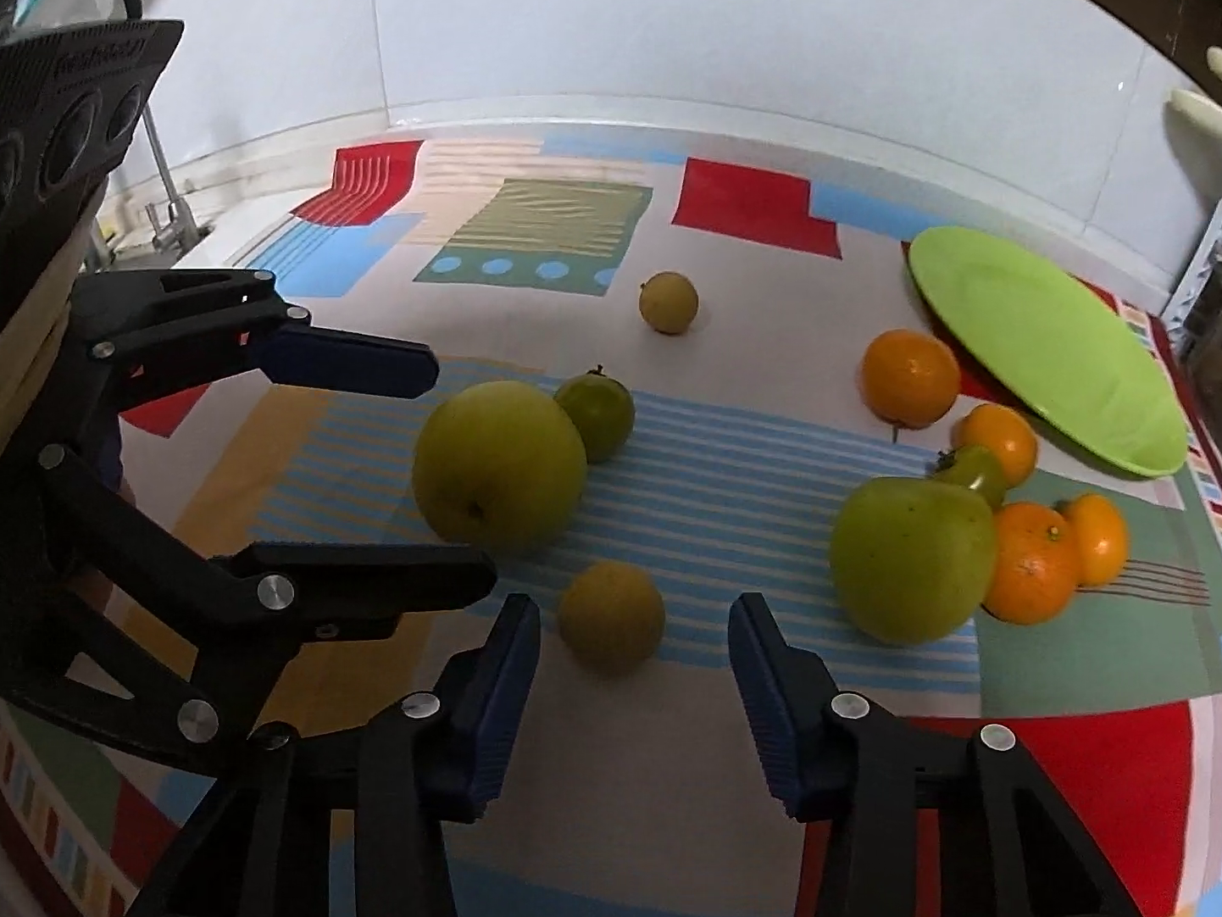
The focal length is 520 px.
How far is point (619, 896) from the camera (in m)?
0.094
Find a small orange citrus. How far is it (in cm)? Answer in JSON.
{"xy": [911, 374], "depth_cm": 17.3}
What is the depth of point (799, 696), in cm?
7.8
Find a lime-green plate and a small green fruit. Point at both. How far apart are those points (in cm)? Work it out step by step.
Lime-green plate: at (1052, 342), depth ≈ 24.2 cm
Small green fruit: at (600, 408), depth ≈ 16.4 cm
Difference across the image ≈ 27.7 cm
Depth difference = 24.2 - 16.4 = 7.8 cm
Distance = sqrt(difference across the image^2 + depth difference^2) = sqrt(27.7^2 + 7.8^2) = 28.8 cm
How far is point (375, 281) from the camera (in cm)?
25.1
